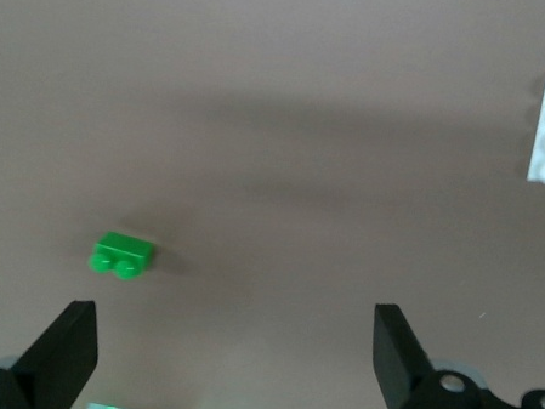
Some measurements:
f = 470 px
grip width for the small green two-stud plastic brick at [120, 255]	72 millimetres
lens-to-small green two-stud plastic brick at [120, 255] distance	582 millimetres
